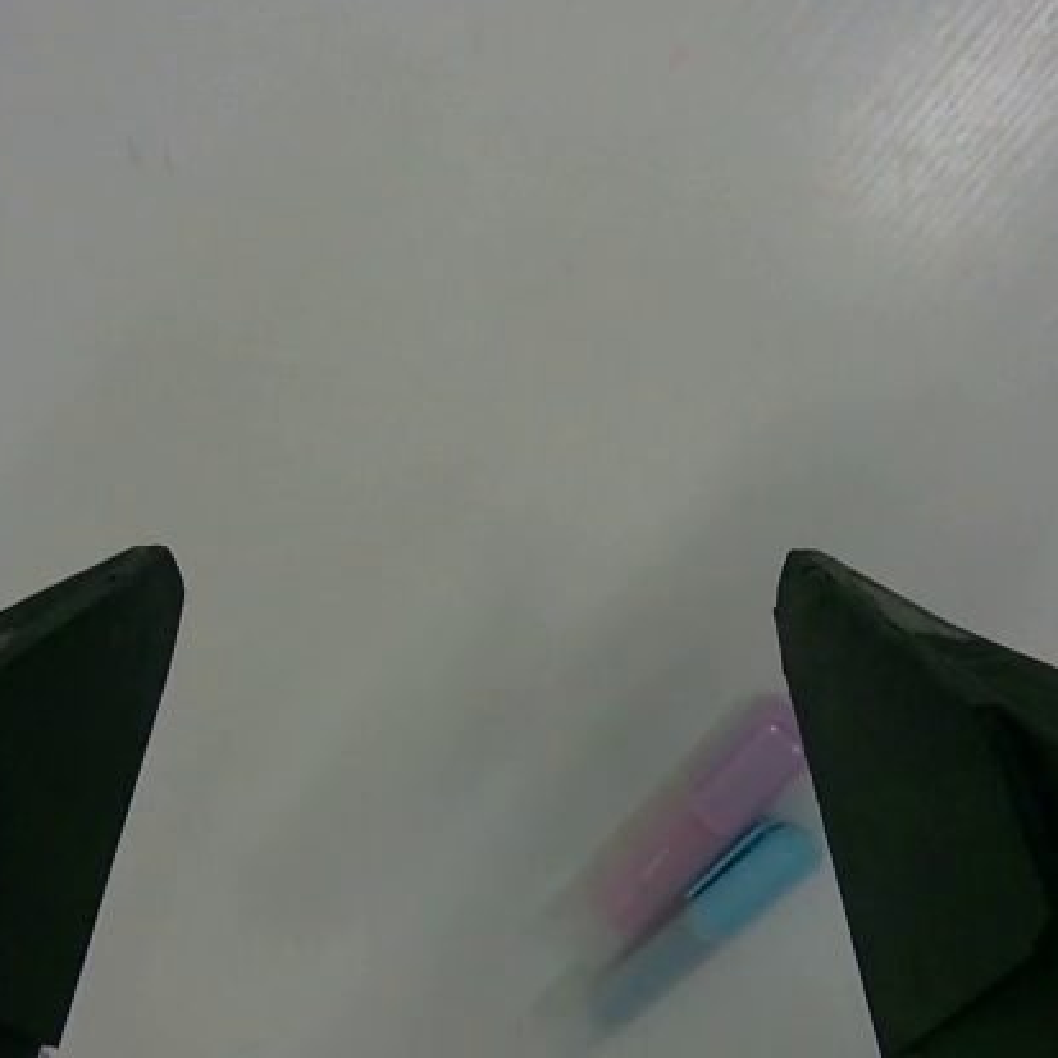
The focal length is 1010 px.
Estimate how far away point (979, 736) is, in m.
0.084
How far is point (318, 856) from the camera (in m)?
0.382
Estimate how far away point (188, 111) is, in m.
0.364
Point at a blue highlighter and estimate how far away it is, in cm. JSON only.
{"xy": [774, 854], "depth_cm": 31.1}
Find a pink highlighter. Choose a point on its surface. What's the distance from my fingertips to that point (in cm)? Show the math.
Where the fingertips would meet: at (471, 567), depth ≈ 14.9 cm
Pink highlighter: at (685, 828), depth ≈ 33.1 cm
Ahead = object depth − fingertip depth = 33.1 − 14.9 = 18.2 cm
Right of the fingertips ≈ 6.4 cm
Down from the fingertips ≈ 10.7 cm
Total distance = √(ahead² + right² + down²) = √(18.2² + 6.4² + 10.7²) = 22.1 cm
